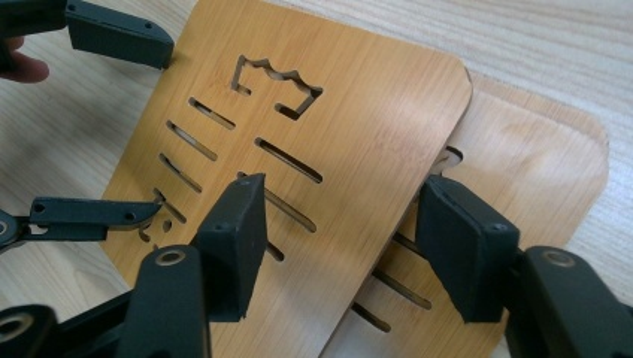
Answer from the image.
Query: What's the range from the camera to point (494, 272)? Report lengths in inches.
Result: Roughly 2.6 inches
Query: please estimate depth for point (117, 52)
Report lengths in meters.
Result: Roughly 0.149 meters
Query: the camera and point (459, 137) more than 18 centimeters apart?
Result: No
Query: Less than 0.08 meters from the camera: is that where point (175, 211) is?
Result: No
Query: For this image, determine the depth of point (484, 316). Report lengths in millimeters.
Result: Roughly 69 millimeters
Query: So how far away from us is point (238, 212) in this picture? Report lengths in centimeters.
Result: Roughly 7.4 centimeters
